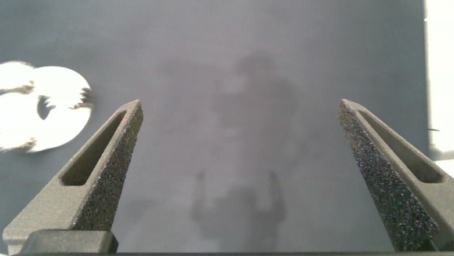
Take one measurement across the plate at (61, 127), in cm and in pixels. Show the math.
True span ≈ 14.1 cm
Edge pixels: (38, 67), (38, 151)
Span in pixels = 151 − 67 = 84 px
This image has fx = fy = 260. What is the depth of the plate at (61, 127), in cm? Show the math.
Depth = focal length × true span ÷ span in pixels = 260 × 14.1 ÷ 84 = 43.6 cm
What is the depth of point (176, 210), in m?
0.369
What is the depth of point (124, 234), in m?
0.365
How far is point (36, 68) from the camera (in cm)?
43.2
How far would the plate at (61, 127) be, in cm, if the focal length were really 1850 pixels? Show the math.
Depth = focal length × true span ÷ span in pixels = 1850 × 14.1 ÷ 84 = 310.5 cm
